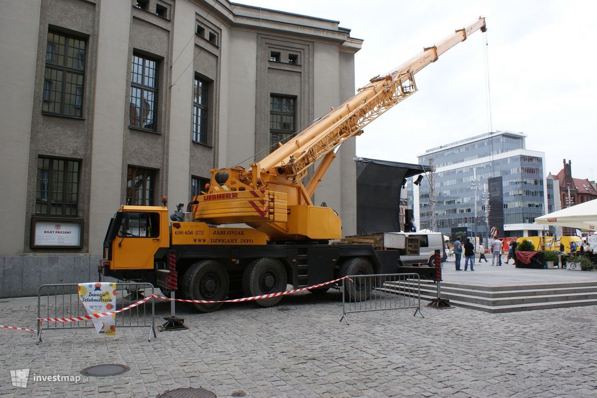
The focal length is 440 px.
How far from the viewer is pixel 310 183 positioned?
14328 millimetres

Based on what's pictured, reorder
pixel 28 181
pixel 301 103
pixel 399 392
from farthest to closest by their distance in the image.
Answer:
pixel 301 103 > pixel 28 181 > pixel 399 392

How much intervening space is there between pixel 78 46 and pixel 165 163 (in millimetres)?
5076

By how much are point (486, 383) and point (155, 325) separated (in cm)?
630

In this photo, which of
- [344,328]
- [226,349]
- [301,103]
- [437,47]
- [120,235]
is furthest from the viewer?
[301,103]

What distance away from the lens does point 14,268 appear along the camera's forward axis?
1344cm

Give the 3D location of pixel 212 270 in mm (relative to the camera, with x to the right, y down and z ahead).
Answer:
(-2104, 1740, 10703)

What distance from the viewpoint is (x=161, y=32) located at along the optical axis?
17.7 meters

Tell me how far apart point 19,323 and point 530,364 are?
378 inches

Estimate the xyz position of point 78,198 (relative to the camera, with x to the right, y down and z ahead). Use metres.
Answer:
(-7.52, -0.03, 14.99)

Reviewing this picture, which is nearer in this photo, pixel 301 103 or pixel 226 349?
pixel 226 349

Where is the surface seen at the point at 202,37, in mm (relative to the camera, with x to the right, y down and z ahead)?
(-4237, -7106, 19328)

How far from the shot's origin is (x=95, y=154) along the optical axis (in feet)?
50.3

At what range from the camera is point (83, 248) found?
1485 cm

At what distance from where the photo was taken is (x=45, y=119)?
47.5ft

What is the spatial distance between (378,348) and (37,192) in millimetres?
12363

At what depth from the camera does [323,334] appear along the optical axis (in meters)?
8.27

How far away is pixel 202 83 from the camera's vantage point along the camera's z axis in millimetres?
19922

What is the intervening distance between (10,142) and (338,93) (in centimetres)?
1508

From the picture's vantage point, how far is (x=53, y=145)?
47.9 ft

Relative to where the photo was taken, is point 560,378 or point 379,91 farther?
point 379,91

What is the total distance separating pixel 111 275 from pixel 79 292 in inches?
102

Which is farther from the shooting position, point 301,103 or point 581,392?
point 301,103
